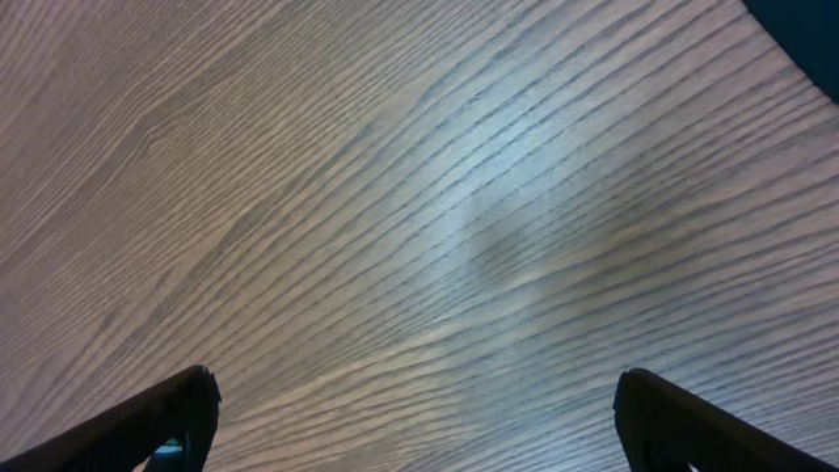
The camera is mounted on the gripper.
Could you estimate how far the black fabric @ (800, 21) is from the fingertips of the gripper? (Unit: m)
0.223
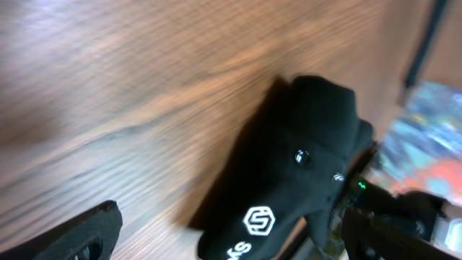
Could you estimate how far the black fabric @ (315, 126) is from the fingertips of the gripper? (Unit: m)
0.111
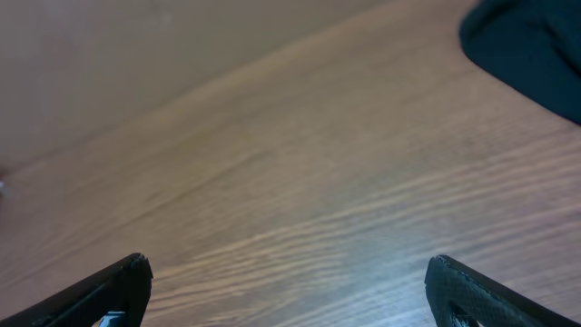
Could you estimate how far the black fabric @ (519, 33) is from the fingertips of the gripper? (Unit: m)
0.408
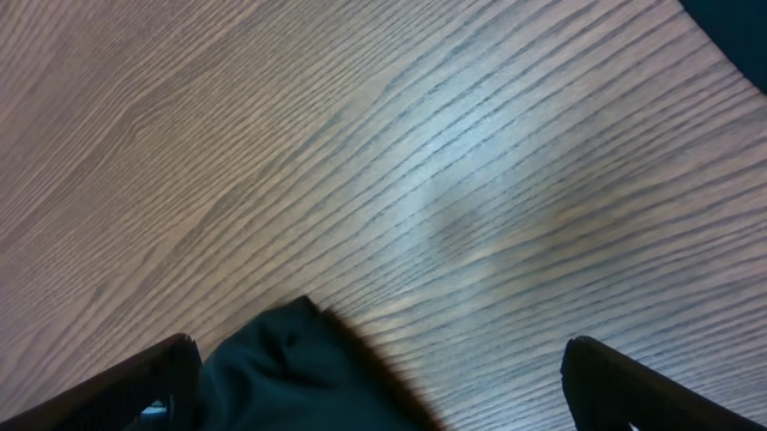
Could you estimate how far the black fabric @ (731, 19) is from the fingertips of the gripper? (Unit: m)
0.224
